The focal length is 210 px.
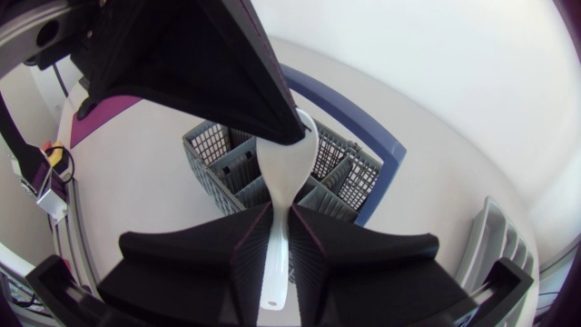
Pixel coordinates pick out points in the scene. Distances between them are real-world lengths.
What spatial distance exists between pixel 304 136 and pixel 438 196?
40.4cm

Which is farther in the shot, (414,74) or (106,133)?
(414,74)

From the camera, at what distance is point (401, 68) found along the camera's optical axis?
0.536 metres

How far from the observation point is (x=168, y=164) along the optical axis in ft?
1.162

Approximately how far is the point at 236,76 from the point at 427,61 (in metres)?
0.645

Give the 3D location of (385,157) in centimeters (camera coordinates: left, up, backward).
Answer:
(-6.6, -0.3, -12.0)

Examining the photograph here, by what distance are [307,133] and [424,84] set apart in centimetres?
62.9

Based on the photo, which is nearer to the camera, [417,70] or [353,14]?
[417,70]

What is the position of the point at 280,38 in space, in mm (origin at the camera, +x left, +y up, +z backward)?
(10, 511, -824)

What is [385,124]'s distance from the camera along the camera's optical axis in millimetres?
462

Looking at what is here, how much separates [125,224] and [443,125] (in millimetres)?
823

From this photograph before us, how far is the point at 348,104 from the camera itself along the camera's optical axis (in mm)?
134

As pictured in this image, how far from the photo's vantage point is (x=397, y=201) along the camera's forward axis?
1.065ft

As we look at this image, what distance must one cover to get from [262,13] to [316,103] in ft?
2.987

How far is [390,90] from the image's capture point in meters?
0.579

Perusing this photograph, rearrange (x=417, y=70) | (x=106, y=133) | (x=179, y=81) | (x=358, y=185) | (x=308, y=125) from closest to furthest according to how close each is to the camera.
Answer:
(x=179, y=81) < (x=308, y=125) < (x=358, y=185) < (x=106, y=133) < (x=417, y=70)

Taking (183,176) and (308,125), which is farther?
(183,176)

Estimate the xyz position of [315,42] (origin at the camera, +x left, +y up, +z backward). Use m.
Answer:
(-0.130, 0.432, -0.717)

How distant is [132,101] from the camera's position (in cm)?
49.3

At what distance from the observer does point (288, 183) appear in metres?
0.097

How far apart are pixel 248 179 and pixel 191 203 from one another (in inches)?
4.51

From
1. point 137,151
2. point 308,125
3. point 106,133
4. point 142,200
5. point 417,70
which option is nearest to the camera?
point 308,125

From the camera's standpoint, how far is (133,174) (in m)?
0.333
